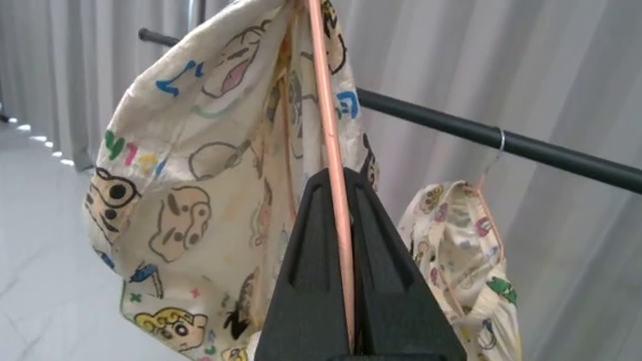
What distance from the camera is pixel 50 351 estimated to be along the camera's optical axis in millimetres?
1242

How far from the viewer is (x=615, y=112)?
34.51 inches

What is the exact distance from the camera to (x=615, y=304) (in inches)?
36.79

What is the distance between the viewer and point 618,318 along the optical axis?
3.067 feet

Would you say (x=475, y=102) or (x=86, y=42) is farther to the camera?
(x=86, y=42)

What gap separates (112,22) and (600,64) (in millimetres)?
2128

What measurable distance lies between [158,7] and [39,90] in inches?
56.03

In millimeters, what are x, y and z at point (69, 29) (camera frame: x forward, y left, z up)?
(2098, 1482, 894)

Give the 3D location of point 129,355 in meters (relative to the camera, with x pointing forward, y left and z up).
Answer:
(1.295, 0.700, -0.644)

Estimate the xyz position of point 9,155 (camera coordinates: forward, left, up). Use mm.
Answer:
(2432, 2159, 172)

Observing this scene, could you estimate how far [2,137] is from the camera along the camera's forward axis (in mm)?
2644

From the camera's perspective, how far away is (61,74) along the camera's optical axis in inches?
87.39

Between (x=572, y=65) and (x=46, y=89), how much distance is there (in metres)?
3.002

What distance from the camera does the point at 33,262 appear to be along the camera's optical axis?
1.619 m

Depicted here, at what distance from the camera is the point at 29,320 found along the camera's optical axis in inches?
52.80

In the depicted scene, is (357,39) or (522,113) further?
(357,39)

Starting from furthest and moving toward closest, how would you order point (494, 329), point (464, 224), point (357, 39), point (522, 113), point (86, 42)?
point (86, 42)
point (357, 39)
point (522, 113)
point (464, 224)
point (494, 329)

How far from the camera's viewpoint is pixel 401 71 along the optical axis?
1146 millimetres

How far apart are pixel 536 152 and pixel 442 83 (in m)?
0.690

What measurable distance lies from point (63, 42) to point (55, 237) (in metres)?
1.162

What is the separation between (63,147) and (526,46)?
9.173ft

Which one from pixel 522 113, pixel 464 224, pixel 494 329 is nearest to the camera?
pixel 494 329
